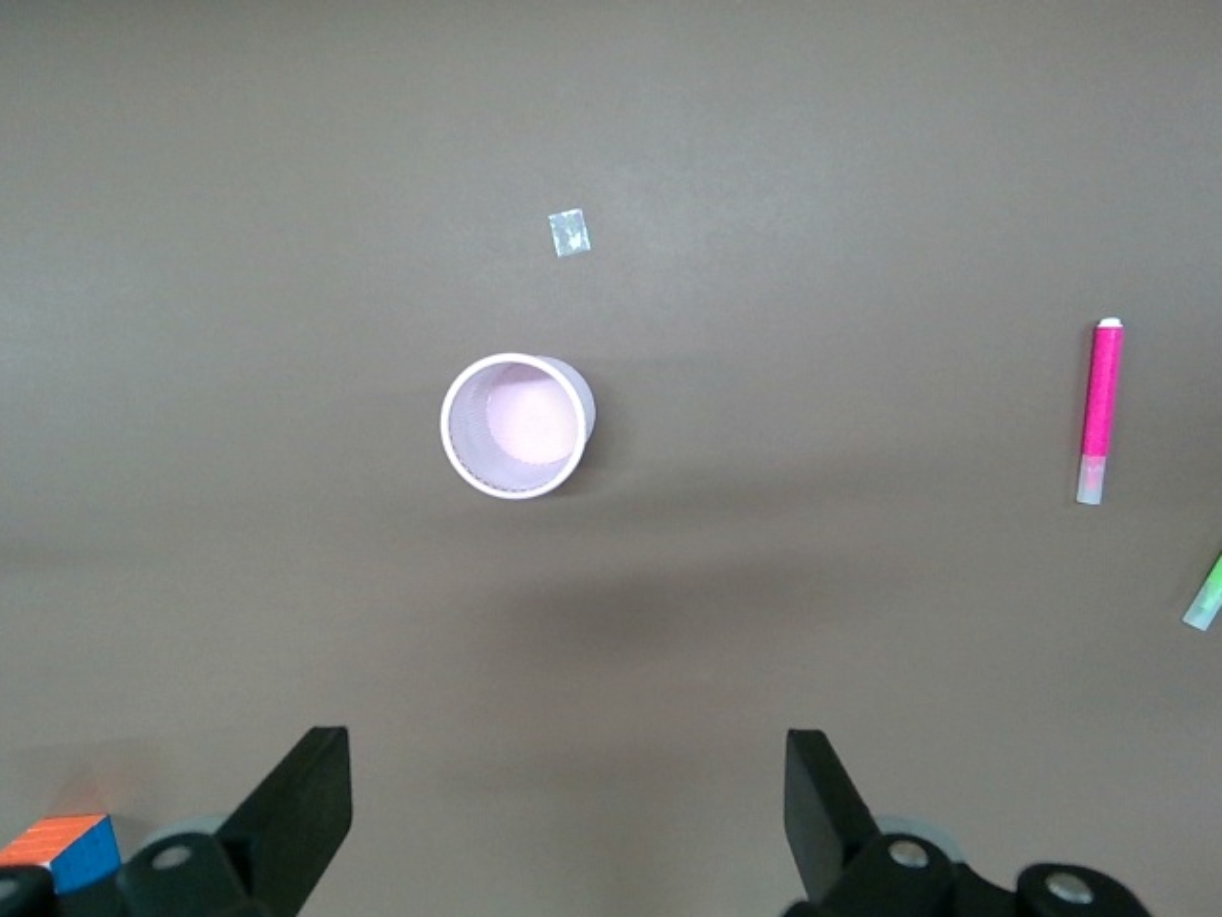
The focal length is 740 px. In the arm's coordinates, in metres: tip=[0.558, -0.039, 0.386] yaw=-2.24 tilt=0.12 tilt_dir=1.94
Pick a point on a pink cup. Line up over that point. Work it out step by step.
Pink cup: pixel (518, 426)
Going straight down, the gripper lands at: (636, 448)
Offset right in the image ≈ -0.086 m
Offset up in the image ≈ 0.017 m
Image right, in the arm's axes = (cos(yaw), sin(yaw)) = (cos(-2.24), sin(-2.24)) = (-0.620, -0.784)
Image up, in the arm's axes = (-sin(yaw), cos(yaw)) = (0.784, -0.620)
Move = offset right × image right + offset up × image up = -0.086 × (-0.620, -0.784) + 0.017 × (0.784, -0.620) = (0.067, 0.057) m
New position = tip + move = (0.558, -0.039) + (0.067, 0.057) = (0.625, 0.018) m
Distance to move = √(0.067² + 0.057²) = 0.088 m
Lined up already (within 0.02 m)? 0.088 ≥ 0.02, so no
